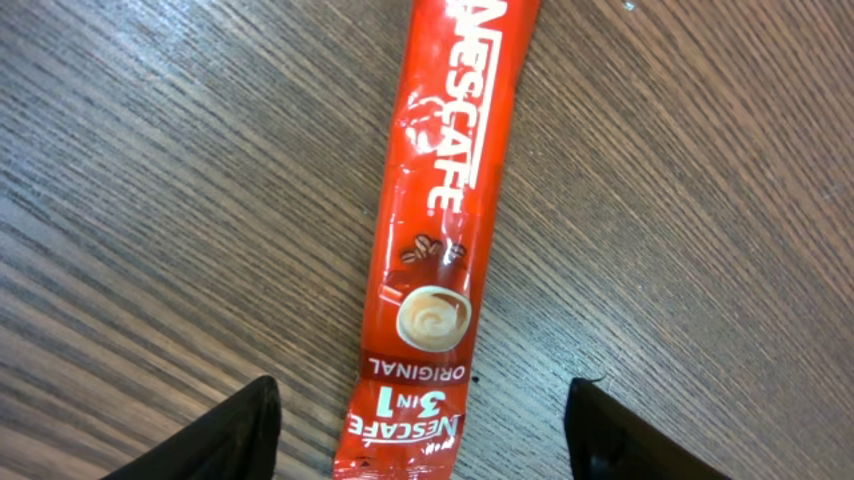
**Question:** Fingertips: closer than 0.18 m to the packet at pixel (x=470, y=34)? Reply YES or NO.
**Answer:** YES.

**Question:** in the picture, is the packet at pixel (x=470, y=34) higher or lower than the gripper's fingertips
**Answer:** Higher.

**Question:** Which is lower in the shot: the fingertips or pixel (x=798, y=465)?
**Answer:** Pixel (x=798, y=465).

